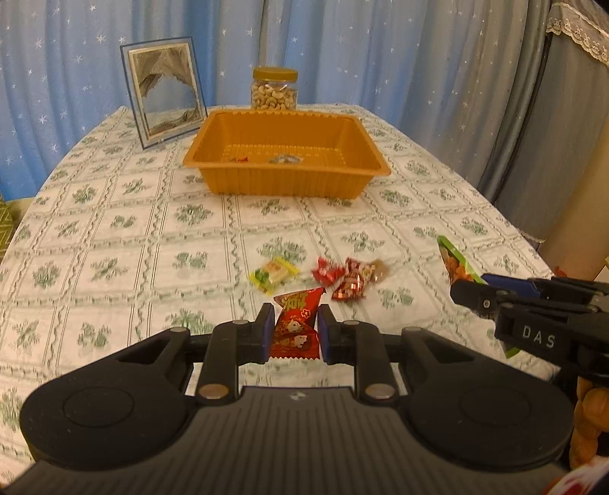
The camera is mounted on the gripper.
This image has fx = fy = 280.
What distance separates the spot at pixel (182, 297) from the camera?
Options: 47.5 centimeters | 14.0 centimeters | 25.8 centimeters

25.8 centimeters

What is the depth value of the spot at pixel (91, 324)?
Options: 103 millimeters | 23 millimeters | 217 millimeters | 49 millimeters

217 millimeters

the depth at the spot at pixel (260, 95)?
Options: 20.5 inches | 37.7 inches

20.5 inches

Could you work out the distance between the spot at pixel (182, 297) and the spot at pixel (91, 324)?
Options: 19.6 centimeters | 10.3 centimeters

10.3 centimeters

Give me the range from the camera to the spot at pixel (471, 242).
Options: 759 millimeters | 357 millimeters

357 millimeters

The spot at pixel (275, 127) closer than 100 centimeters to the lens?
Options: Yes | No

Yes

